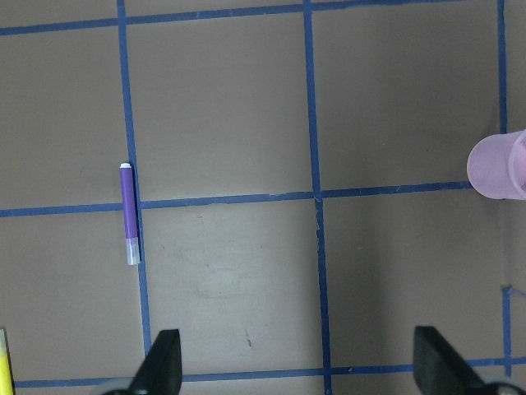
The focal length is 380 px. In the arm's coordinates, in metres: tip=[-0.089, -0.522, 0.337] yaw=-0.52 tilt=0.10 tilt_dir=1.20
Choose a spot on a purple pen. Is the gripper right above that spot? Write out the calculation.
Purple pen: pixel (126, 174)
Going straight down, the gripper lands at: (281, 238)
Gap right in the picture: about -0.198 m
Gap up in the picture: about 0.088 m
Picture right, in the arm's axes = (cos(yaw), sin(yaw)) = (cos(-0.52), sin(-0.52)) = (0.868, -0.497)
Picture up, in the arm's axes = (-sin(yaw), cos(yaw)) = (0.497, 0.868)
Move = gap right * picture right + gap up * picture up = -0.198 * (0.868, -0.497) + 0.088 * (0.497, 0.868) = (-0.128, 0.175) m
Goal = tip + move = (-0.089, -0.522) + (-0.128, 0.175) = (-0.217, -0.347) m
Distance to move = sqrt((-0.128)^2 + 0.175^2) = 0.217 m
Lined up (within 0.02 m)? 0.217 >= 0.02, so no
